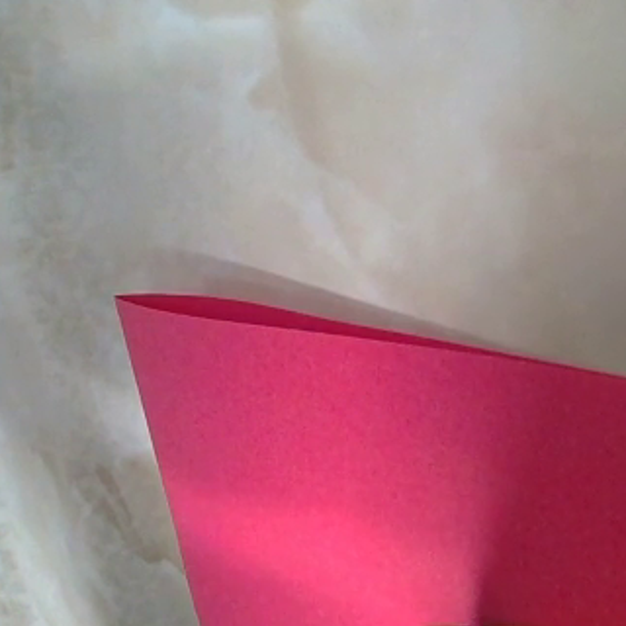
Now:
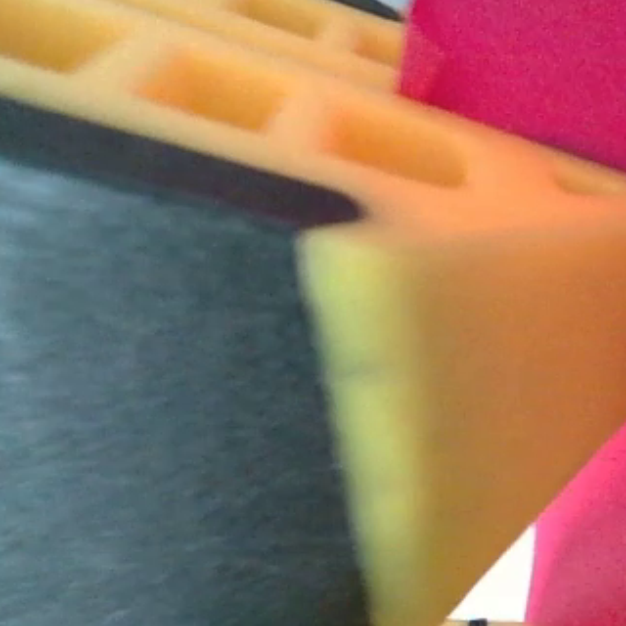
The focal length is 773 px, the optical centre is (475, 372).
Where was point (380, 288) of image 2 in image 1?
out of view
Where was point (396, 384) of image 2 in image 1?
out of view
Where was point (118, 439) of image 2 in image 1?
out of view
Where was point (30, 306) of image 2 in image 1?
out of view
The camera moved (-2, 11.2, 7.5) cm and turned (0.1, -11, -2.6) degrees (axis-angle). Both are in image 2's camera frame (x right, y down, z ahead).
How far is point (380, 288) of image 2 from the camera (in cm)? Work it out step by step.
In image 1: out of view, so can't triangulate
Depth ≈ 4.0 cm
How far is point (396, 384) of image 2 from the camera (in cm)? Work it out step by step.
In image 1: out of view, so can't triangulate
Depth ≈ 4.3 cm
